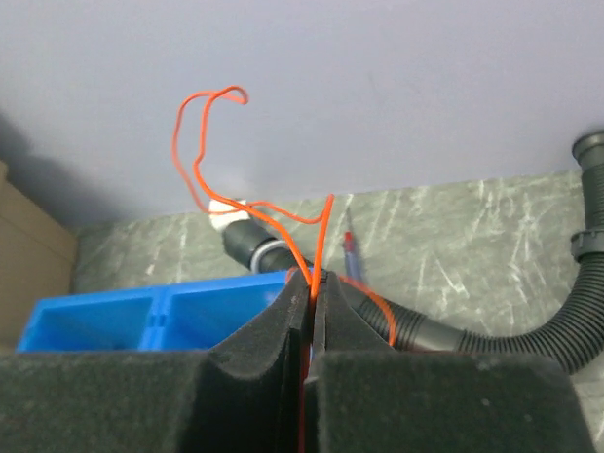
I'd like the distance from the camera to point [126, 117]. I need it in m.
roughly 0.497m
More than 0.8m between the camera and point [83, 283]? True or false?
false
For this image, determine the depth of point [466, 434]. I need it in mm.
roughly 29mm
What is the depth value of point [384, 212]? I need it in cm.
roughly 51.6cm
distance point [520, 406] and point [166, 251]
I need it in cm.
roughly 60.0cm
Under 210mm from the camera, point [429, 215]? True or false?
false
